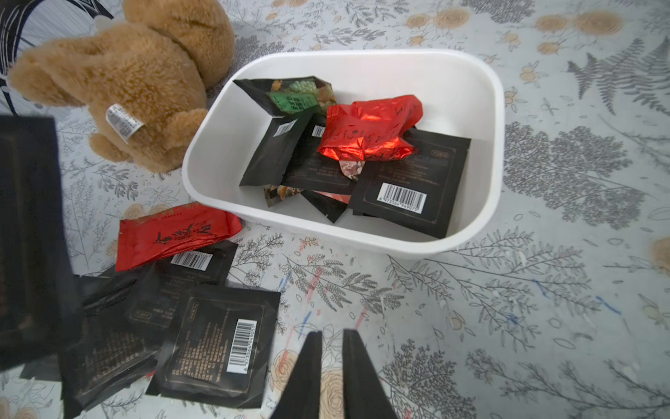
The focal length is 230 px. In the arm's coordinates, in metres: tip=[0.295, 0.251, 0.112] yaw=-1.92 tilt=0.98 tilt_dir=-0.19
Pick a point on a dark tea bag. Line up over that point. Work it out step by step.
Dark tea bag: pixel (406, 191)
Where the gripper would land: (360, 345)
Offset right in the image: about 0.045 m
Offset up in the image: about 0.104 m
Image right, in the arm's axes = (cos(yaw), sin(yaw)) = (cos(-1.92), sin(-1.92)) = (-0.342, -0.940)
Image up, in the arm's axes = (-sin(yaw), cos(yaw)) = (0.940, -0.342)
Move = offset right * image right + offset up * image up = 0.045 * (-0.342, -0.940) + 0.104 * (0.940, -0.342) = (0.082, -0.078) m
New position = tip + move = (0.295, 0.251) + (0.082, -0.078) = (0.377, 0.173) m
Distance to move = sqrt(0.082^2 + (-0.078)^2) = 0.113 m
Lined up to begin with (within 0.02 m)? 0.113 >= 0.02, so no
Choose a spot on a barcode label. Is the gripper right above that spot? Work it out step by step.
Barcode label: pixel (243, 339)
Where the gripper would land: (360, 345)
Offset right in the image: about -0.092 m
Offset up in the image: about 0.004 m
Image right, in the arm's axes = (cos(yaw), sin(yaw)) = (cos(-1.92), sin(-1.92)) = (-0.342, -0.940)
Image up, in the arm's axes = (-sin(yaw), cos(yaw)) = (0.940, -0.342)
Move = offset right * image right + offset up * image up = -0.092 * (-0.342, -0.940) + 0.004 * (0.940, -0.342) = (0.035, 0.085) m
New position = tip + move = (0.295, 0.251) + (0.035, 0.085) = (0.330, 0.336) m
Distance to move = sqrt(0.035^2 + 0.085^2) = 0.092 m
Lined up (within 0.02 m)? 0.092 >= 0.02, so no
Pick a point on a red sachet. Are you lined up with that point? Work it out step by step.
Red sachet: pixel (189, 226)
Where the gripper would land: (360, 345)
Offset right in the image: about -0.159 m
Offset up in the image: about 0.093 m
Image right, in the arm's axes = (cos(yaw), sin(yaw)) = (cos(-1.92), sin(-1.92)) = (-0.342, -0.940)
Image up, in the arm's axes = (-sin(yaw), cos(yaw)) = (0.940, -0.342)
Move = offset right * image right + offset up * image up = -0.159 * (-0.342, -0.940) + 0.093 * (0.940, -0.342) = (0.142, 0.118) m
New position = tip + move = (0.295, 0.251) + (0.142, 0.118) = (0.437, 0.369) m
Distance to move = sqrt(0.142^2 + 0.118^2) = 0.185 m
Lined up (within 0.02 m)? 0.185 >= 0.02, so no
